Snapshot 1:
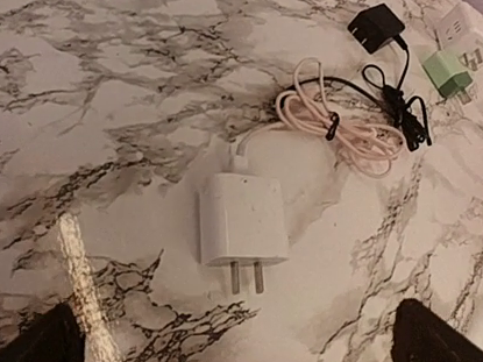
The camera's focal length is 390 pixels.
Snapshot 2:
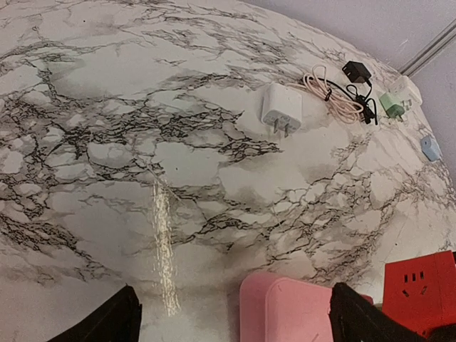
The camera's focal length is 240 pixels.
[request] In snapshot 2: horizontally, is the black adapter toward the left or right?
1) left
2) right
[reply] 2
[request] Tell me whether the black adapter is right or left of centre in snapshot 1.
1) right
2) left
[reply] 1
